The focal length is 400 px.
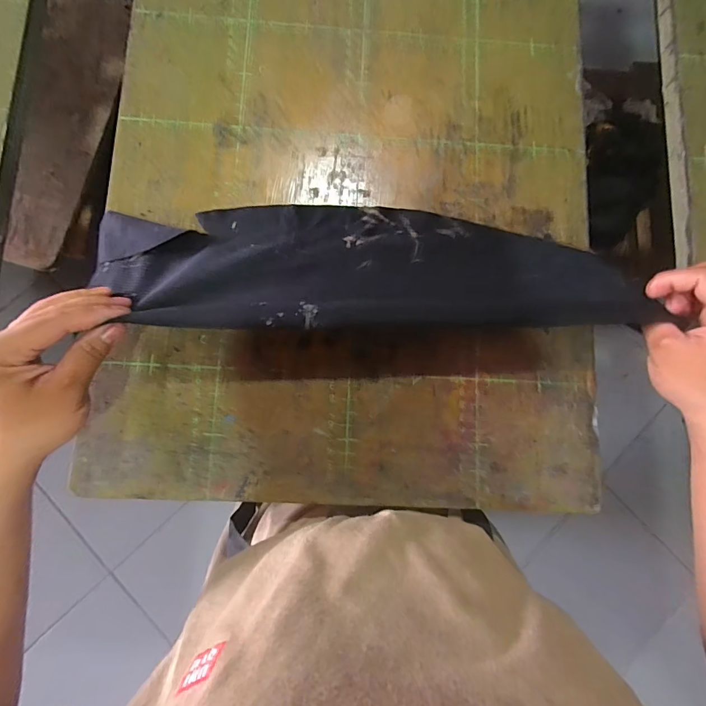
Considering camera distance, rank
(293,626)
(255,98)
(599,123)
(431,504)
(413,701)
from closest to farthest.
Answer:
(413,701) < (293,626) < (431,504) < (255,98) < (599,123)

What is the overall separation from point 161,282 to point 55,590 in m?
1.217

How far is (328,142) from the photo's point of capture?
346 mm

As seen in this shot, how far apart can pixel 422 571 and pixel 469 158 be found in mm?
322

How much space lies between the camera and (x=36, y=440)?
0.780ft

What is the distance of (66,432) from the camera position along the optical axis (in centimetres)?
24.9

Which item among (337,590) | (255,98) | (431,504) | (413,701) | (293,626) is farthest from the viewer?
(255,98)

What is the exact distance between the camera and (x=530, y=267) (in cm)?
32.7

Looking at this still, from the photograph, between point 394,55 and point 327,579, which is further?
point 394,55

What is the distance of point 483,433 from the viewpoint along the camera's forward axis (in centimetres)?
31.8

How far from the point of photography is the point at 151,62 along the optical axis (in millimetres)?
343

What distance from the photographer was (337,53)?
35.6cm

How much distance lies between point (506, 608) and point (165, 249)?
334mm

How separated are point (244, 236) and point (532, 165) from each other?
0.834 ft

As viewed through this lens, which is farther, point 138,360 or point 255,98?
point 255,98

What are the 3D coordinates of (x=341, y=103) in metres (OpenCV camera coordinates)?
(-0.010, -0.216, 0.351)

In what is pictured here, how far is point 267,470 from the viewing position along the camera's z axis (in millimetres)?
308

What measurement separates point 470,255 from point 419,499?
7.86 inches

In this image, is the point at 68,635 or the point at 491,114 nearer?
the point at 491,114

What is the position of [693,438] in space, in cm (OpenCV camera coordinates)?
(24.1, 6.0, 28.6)

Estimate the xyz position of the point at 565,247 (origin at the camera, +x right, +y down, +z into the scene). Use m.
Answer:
(0.180, -0.090, 0.344)

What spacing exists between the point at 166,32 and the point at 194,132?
96 millimetres

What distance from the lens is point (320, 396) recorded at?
0.316 meters
